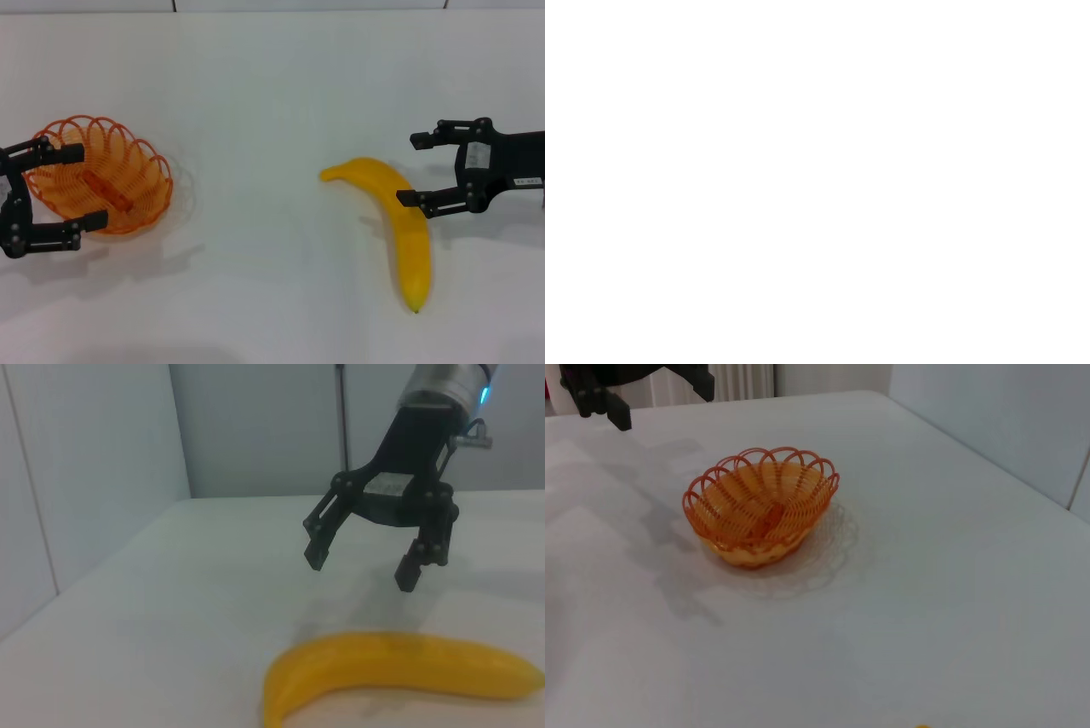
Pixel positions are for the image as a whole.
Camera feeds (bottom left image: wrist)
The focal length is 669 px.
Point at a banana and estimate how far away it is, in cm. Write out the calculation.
Pixel: (392, 672)
Endpoints: (263, 695), (509, 651)
Size in pixels = sqrt((509 - 263)^2 + (695 - 651)^2) = 250 px
Real size ≈ 17.1 cm
Depth = focal length * real size / size in pixels = 669 * 17.1 / 250 = 45.8 cm
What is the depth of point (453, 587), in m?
0.609
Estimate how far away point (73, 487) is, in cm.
75.9
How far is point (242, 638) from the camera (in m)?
0.581
